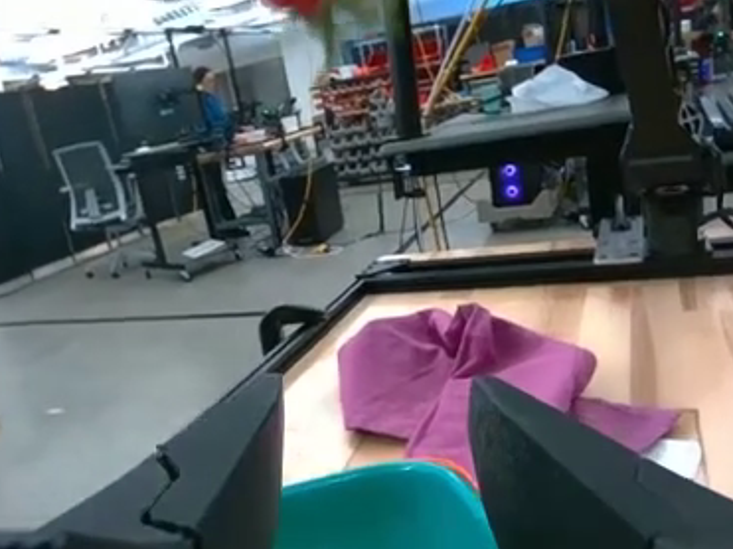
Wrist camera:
The depth of the surface at (447, 433) is 452 mm.
Taking depth into account, the surface at (307, 222) and the surface at (447, 433) are 3841 mm apart.
In this photo, of the surface at (392, 58) and the surface at (46, 425), the one closer to the camera is the surface at (392, 58).
Along the camera's viewing axis, the surface at (666, 261) is 700 mm out.
The range from the camera to the surface at (307, 222) is 4238 mm.
From the viewpoint of this photo, the surface at (654, 2) is 587 mm away.
